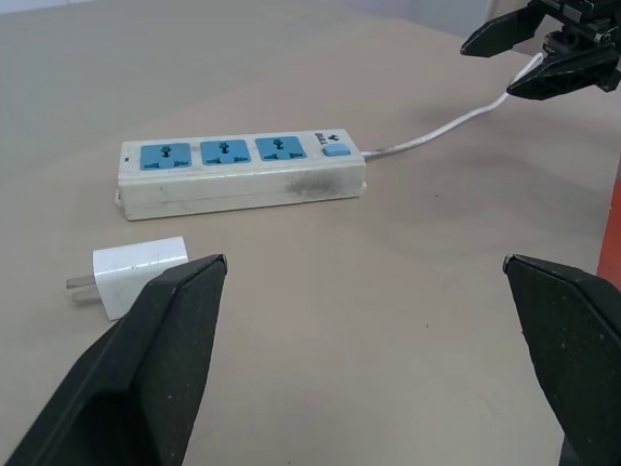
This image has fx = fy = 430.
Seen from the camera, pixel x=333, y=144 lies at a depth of 33.2 cm.
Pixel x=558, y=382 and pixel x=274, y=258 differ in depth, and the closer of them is pixel x=558, y=382.
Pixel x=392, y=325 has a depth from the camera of 24.7 cm.
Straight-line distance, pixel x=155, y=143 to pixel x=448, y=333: 24.4 cm.
